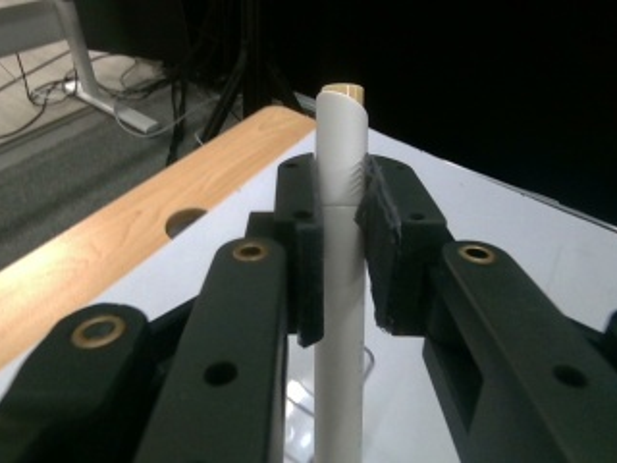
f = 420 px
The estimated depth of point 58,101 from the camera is 63.9 inches.
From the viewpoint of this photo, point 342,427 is 4.5 inches away.
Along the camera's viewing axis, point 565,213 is 17.7 inches out.
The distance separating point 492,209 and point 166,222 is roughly 13.3 inches.
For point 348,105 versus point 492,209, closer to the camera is point 348,105.
